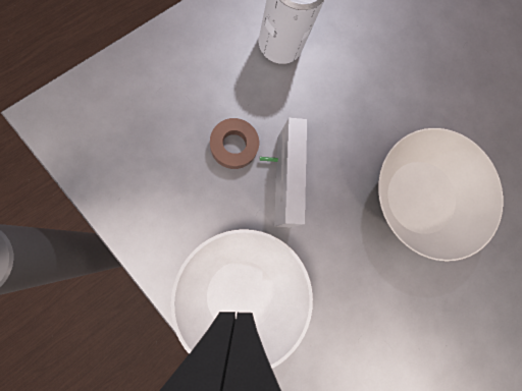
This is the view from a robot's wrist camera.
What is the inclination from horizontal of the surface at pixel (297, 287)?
50 degrees
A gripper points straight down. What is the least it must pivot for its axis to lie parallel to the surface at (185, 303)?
40 degrees
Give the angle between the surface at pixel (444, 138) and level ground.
56 degrees
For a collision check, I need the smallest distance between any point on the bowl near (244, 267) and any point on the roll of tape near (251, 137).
9 centimetres
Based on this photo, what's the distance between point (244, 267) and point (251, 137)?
17 centimetres
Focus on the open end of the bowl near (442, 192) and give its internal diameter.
17 centimetres
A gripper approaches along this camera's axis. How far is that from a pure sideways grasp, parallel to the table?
79 degrees
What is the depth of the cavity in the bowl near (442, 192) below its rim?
4 centimetres
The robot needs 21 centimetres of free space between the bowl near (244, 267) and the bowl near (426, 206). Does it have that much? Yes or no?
no
